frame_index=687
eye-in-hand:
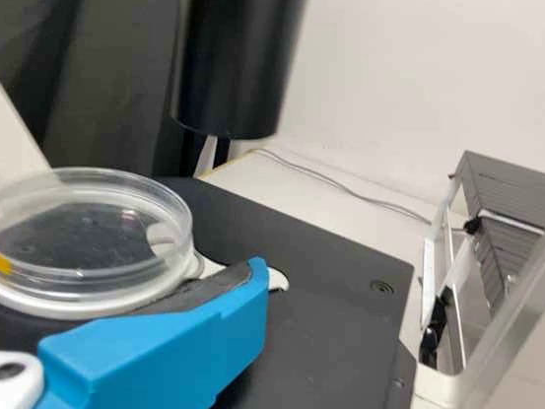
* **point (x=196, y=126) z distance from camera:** 17.3 cm
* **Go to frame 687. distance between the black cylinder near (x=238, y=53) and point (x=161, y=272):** 10.0 cm
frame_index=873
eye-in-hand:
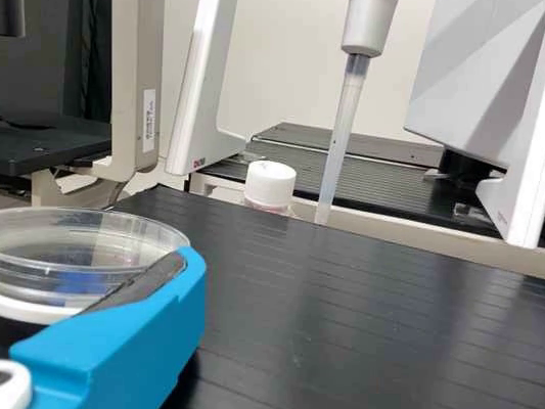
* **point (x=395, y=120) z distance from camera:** 104.0 cm
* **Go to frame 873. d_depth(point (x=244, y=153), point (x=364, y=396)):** 38.0 cm
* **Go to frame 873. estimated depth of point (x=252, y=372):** 16.9 cm
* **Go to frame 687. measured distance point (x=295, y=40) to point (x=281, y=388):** 13.4 cm
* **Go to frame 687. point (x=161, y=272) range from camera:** 19.8 cm
